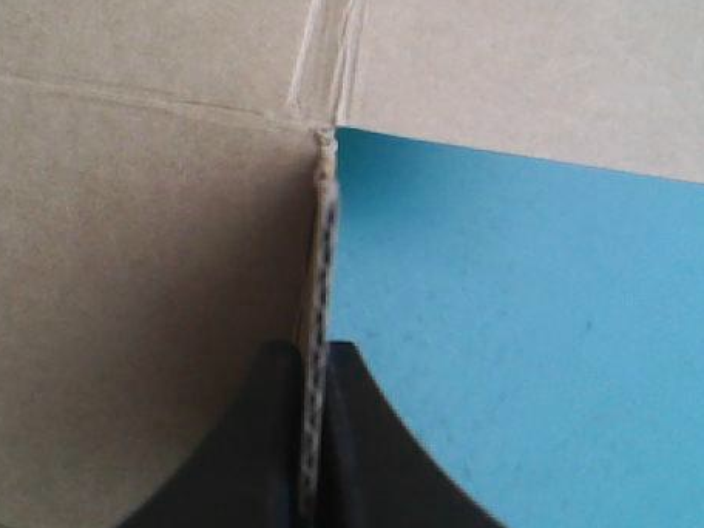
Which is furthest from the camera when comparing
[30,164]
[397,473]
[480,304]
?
[480,304]

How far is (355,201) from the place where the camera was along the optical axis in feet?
0.895

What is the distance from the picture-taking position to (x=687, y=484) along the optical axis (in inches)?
12.27

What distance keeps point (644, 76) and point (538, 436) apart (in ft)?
0.475

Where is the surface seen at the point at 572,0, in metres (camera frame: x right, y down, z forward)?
(0.085, -0.102, 0.296)

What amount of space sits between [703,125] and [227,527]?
0.295m

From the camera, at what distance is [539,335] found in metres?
0.294

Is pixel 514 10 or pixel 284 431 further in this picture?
pixel 514 10

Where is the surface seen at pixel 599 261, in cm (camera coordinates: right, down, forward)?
(9.4, -0.1, 30.2)

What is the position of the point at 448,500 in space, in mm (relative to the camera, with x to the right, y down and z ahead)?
(9, 23, 80)

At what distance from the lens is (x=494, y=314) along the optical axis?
28.9 centimetres

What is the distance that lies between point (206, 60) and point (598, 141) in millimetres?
154

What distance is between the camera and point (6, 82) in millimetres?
230

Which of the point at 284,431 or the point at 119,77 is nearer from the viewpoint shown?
the point at 284,431

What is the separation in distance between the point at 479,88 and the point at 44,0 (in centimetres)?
15.7

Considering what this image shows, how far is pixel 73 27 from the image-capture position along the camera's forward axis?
9.29 inches

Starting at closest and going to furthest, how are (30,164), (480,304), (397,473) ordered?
(397,473) < (30,164) < (480,304)

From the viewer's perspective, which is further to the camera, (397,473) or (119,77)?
(119,77)

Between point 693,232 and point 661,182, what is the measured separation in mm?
24

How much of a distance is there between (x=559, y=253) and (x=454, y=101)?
0.232 ft

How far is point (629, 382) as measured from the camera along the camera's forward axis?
1.000 feet

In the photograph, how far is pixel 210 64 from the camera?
24.5 cm

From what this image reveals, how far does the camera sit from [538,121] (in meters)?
0.293
